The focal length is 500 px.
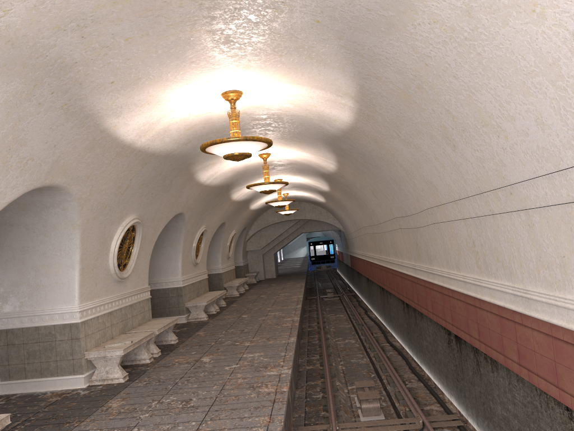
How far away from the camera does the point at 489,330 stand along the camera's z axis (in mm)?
5839

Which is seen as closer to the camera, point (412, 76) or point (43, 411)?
point (412, 76)

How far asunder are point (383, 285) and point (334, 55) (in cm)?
1040

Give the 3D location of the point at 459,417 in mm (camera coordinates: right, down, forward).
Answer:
(2637, 3073, 7580)

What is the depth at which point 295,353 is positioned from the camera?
8919 mm

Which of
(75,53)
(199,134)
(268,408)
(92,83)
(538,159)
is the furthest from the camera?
(199,134)

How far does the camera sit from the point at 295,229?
27642 millimetres

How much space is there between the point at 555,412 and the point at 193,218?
10399 mm

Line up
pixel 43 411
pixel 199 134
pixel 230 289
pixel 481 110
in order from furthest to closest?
pixel 230 289, pixel 199 134, pixel 43 411, pixel 481 110

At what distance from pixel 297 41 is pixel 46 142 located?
2.94m

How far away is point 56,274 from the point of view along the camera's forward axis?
7.56 m

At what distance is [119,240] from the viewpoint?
871 centimetres

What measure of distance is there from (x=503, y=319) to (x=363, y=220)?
10.5m

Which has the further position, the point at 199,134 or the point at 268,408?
the point at 199,134

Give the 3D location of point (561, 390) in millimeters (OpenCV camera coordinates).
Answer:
(2313, 1469, 4182)

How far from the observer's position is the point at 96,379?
24.8ft

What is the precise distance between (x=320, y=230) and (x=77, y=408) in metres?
22.5

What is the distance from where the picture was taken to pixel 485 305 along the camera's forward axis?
5888mm

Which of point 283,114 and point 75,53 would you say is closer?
point 75,53

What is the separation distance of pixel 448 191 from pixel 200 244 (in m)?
10.7

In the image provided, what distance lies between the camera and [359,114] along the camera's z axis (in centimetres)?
668

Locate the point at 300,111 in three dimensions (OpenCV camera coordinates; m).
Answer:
(0.20, -1.62, 7.72)

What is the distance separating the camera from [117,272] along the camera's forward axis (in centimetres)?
886
